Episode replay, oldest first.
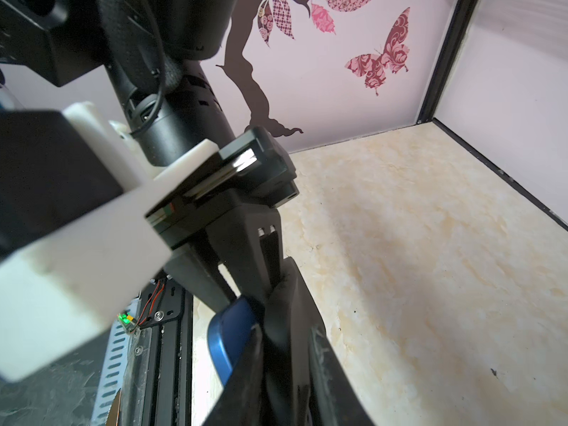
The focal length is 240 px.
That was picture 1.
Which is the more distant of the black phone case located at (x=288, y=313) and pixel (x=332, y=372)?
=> Probably the black phone case located at (x=288, y=313).
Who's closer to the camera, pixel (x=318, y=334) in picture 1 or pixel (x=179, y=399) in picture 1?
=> Looks like pixel (x=318, y=334) in picture 1.
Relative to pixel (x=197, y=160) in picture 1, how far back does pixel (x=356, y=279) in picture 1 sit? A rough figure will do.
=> About 33 centimeters further away.
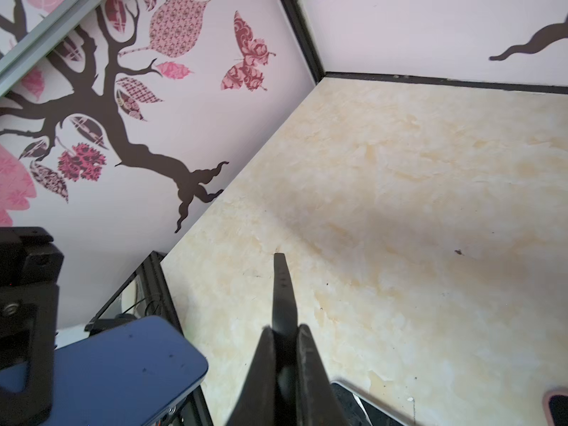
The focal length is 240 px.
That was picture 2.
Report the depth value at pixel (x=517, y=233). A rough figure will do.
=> Looks like 30 centimeters.
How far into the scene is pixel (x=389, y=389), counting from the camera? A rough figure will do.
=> About 29 centimeters.
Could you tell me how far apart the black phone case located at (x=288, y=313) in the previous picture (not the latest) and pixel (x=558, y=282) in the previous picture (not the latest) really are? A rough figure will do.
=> Around 54 centimeters.
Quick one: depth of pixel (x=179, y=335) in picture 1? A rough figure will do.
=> It's about 39 centimeters away.
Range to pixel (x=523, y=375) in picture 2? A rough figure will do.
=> The depth is 24 centimeters.
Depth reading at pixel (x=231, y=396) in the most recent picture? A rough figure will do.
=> It's 38 centimeters away.
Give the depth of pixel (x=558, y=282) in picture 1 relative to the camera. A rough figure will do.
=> 39 centimeters or so.
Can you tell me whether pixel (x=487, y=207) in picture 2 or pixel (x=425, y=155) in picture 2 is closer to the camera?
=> Looks like pixel (x=487, y=207) in picture 2.
